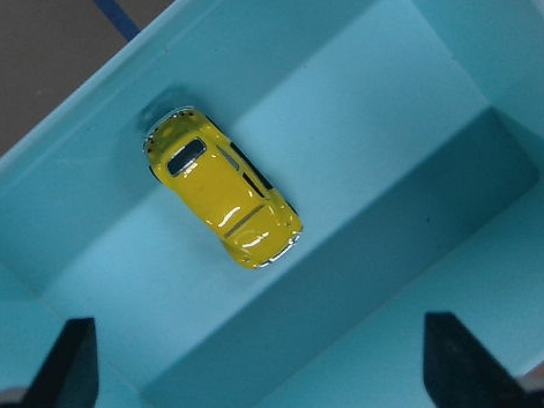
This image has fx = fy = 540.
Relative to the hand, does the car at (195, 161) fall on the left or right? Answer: Left
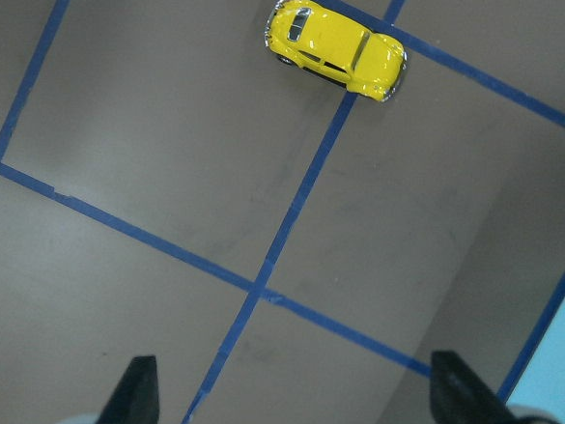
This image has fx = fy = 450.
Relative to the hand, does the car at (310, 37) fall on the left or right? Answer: Right
